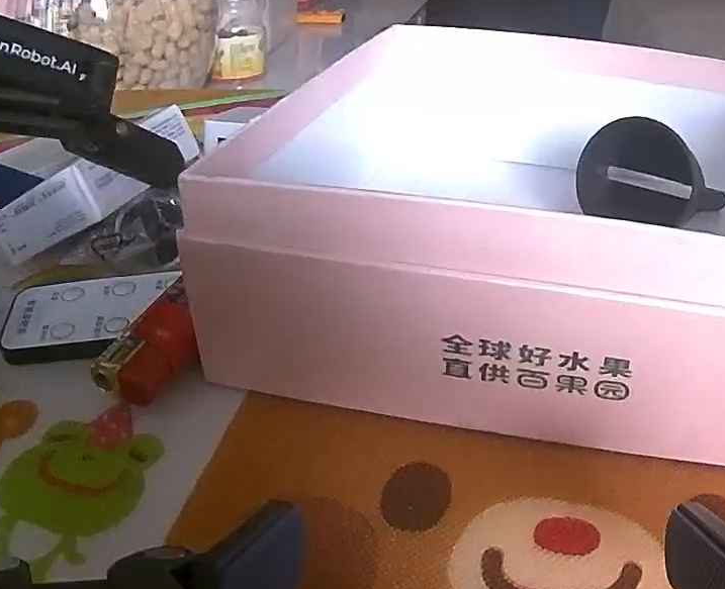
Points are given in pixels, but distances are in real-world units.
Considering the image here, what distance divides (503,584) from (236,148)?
14.2 centimetres

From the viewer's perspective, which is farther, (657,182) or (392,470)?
(657,182)

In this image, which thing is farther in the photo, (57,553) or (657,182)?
(657,182)

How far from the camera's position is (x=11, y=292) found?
0.282m

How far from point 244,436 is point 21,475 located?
0.068 meters

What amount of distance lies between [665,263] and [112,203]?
0.650 ft

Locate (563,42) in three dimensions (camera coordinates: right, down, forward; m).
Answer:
(0.089, -0.117, 0.326)

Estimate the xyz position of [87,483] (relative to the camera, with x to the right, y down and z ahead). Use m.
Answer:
(-0.078, 0.051, 0.196)

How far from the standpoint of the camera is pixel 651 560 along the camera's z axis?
0.165m

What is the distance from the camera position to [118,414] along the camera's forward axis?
0.220 metres

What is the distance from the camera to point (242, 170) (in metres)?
0.226

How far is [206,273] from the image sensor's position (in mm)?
209

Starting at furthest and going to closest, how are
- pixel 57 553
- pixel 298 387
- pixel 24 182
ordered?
pixel 24 182 > pixel 298 387 > pixel 57 553

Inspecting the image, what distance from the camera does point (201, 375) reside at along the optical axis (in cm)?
23.5

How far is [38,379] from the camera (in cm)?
23.6

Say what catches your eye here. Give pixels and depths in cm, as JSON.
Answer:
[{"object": "black funnel", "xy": [636, 171], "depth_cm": 27.5}, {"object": "pink box", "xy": [562, 352], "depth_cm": 18.4}]

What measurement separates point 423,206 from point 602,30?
6.718 feet

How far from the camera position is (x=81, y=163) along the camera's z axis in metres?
0.266
